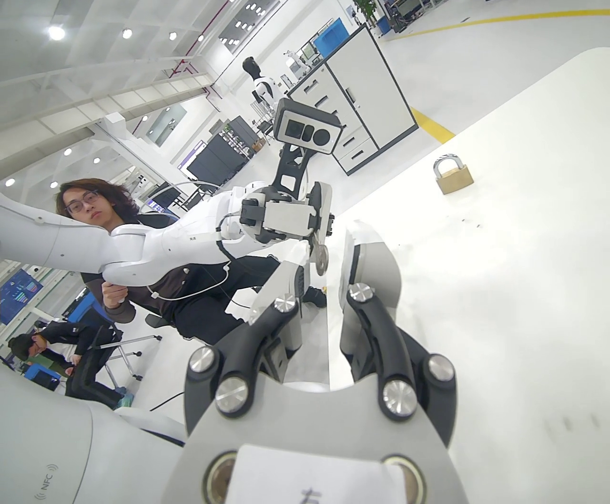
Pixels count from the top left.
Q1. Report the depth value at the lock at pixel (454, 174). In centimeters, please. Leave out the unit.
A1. 32.8

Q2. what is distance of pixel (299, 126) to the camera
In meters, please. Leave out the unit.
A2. 0.225

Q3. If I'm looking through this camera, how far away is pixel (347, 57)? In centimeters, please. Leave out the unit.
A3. 172.3

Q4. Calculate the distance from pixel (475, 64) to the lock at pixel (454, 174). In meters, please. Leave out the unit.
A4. 2.674

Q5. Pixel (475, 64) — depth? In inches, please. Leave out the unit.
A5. 79.5

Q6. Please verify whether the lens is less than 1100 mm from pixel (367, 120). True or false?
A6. False.

